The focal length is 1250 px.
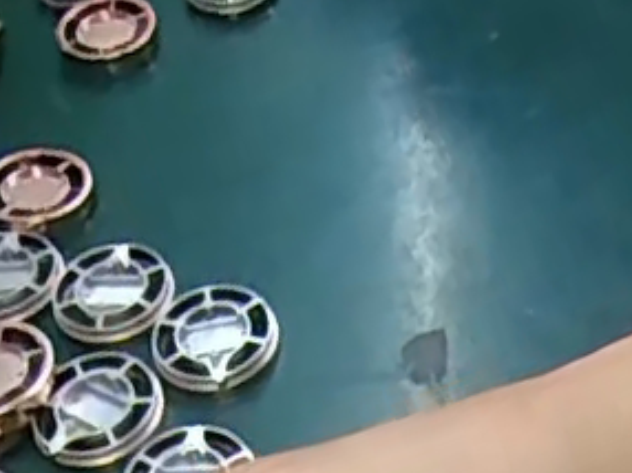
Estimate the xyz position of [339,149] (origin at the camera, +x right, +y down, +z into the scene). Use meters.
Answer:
(0.009, -0.033, 0.468)

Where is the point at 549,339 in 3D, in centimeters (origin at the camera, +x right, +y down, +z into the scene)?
(7.6, 3.4, 40.3)

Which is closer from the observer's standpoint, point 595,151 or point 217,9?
point 595,151

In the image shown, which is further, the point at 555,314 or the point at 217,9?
the point at 217,9

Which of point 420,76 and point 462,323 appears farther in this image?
point 420,76

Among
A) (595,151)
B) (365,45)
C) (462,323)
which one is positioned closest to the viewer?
(462,323)

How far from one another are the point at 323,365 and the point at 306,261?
0.155ft

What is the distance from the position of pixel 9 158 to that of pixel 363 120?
0.130 metres

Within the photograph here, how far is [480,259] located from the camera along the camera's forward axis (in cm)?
42.6

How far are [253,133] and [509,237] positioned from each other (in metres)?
0.110

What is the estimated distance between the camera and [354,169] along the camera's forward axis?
1.511 feet

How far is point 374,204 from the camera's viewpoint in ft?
1.462

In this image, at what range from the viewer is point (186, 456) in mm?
373

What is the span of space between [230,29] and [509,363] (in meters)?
0.202

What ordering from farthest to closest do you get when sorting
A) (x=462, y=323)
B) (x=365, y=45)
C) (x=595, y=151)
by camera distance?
(x=365, y=45) → (x=595, y=151) → (x=462, y=323)

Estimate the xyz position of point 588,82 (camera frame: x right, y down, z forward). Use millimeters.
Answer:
(108, -61, 488)

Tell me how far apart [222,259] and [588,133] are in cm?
14.7

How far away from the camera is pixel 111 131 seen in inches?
19.23

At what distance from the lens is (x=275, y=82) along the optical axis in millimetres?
498

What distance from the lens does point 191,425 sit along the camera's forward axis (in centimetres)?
37.7

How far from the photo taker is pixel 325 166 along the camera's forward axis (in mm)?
464

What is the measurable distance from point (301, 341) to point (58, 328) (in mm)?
81

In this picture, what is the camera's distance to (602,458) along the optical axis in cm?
23.0
